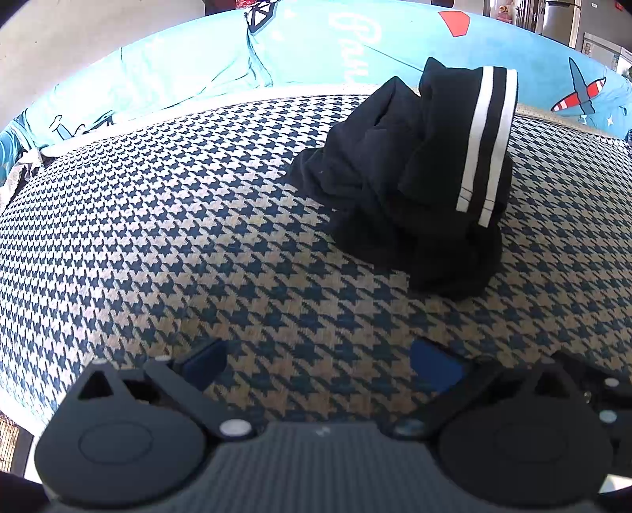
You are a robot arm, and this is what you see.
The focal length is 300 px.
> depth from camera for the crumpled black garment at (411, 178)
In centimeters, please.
About 16.4 cm
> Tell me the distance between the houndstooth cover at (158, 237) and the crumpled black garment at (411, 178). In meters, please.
About 0.237 m
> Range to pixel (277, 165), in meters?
About 0.304 m
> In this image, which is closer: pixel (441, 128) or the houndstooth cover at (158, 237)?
Pixel (441, 128)
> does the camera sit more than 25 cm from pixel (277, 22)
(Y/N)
Y
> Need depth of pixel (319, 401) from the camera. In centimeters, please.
About 16.3 cm
